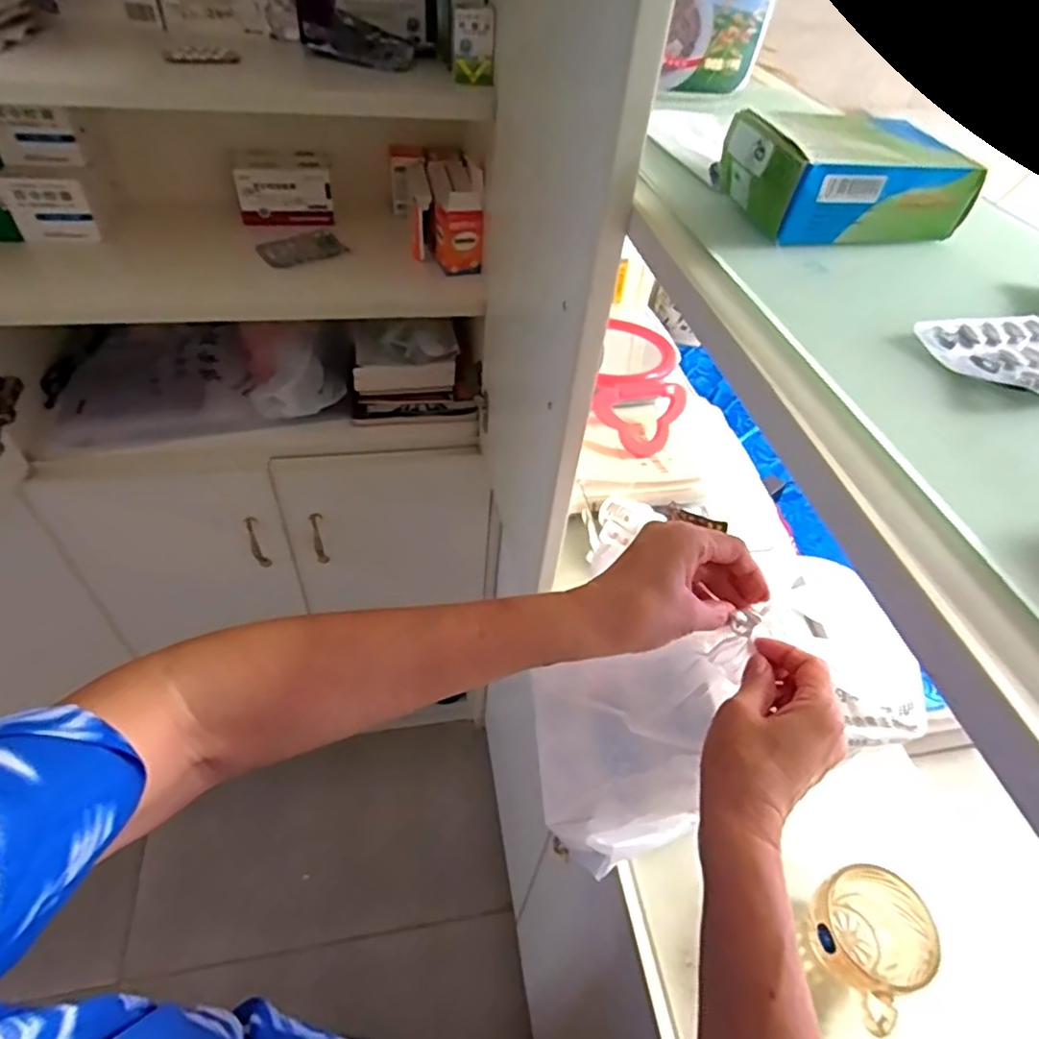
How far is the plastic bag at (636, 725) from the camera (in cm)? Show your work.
Edge pixels: (768, 606), (598, 878)
Real span ≈ 24.2 cm
Apparent span = √((768 - 598)² + (878 - 606)²) = 321 px
Focal length ≈ 630 px
Depth = focal length · real span / apparent span = 630 · 24.2 / 321 = 47.5 cm
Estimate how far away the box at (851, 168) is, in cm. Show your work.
Edge pixels: (719, 176), (983, 184)
Real span ≈ 15.1 cm
Apparent span = √((983 - 719)² + (184 - 176)²) = 264 px
Depth = focal length · real span / apparent span = 630 · 15.1 / 264 = 36.0 cm
